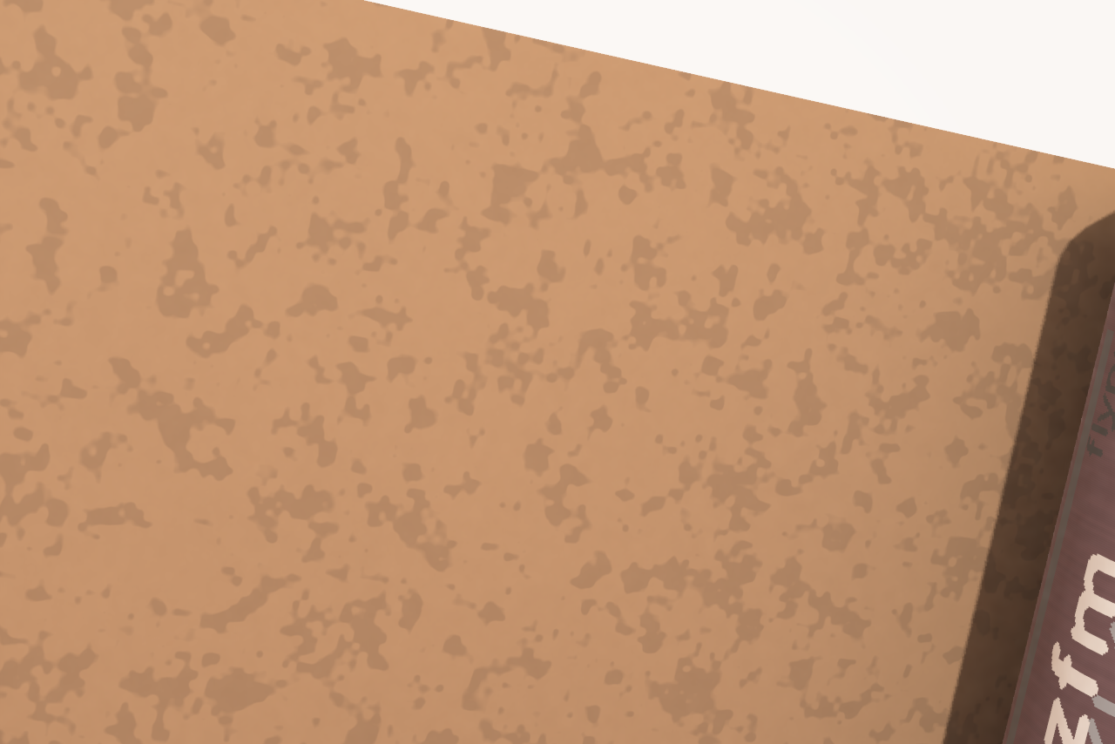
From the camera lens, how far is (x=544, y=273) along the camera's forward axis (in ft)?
0.703

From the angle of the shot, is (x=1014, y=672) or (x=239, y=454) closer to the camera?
(x=239, y=454)

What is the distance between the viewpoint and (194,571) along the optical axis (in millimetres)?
208

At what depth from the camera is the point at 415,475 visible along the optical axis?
21.4 centimetres

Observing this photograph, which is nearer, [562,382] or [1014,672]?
[562,382]

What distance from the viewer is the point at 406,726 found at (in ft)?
0.722

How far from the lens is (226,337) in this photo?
0.668 feet

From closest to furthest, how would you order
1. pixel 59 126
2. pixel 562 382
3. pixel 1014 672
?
pixel 59 126 < pixel 562 382 < pixel 1014 672

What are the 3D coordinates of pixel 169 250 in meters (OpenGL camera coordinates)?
(-0.045, 0.014, -0.200)

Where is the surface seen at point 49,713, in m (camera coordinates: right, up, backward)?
(-0.061, -0.041, -0.206)

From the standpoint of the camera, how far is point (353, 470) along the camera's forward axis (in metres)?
0.211

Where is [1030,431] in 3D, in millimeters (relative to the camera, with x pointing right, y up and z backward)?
(66, -8, -240)

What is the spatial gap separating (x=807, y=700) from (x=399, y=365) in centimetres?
7.6

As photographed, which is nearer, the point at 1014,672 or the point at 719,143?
the point at 719,143

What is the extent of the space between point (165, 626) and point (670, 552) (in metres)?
0.065

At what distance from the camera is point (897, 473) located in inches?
9.26

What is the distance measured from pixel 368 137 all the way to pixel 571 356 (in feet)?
0.124

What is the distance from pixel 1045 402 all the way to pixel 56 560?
134 millimetres

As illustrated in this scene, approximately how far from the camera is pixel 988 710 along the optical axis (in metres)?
0.247

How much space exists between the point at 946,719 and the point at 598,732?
0.053m

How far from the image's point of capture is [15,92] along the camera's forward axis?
0.192 meters

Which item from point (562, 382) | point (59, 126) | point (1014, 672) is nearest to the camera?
point (59, 126)
